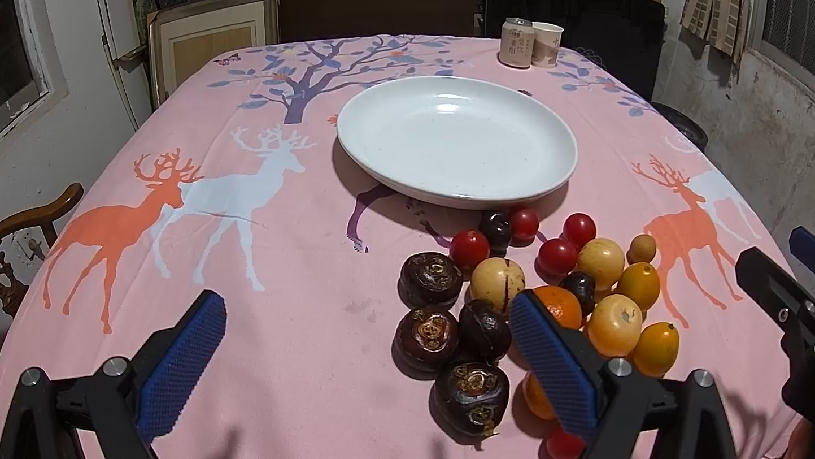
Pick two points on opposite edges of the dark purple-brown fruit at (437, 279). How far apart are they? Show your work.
Physical span: about 4.3 cm
Edge pixels: (399, 279), (462, 280)
Span in pixels = sqrt((462 - 399)^2 + (280 - 279)^2) = 63 px
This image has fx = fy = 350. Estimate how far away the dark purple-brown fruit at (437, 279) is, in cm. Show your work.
Distance = focal length * physical span / span in pixels = 350 * 4.3 / 63 = 23.9 cm
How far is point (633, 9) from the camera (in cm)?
109.1
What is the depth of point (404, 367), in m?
0.19
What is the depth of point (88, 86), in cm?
102.4
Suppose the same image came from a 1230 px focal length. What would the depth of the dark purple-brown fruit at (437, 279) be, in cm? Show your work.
Distance = focal length * physical span / span in pixels = 1230 * 4.3 / 63 = 84.0 cm
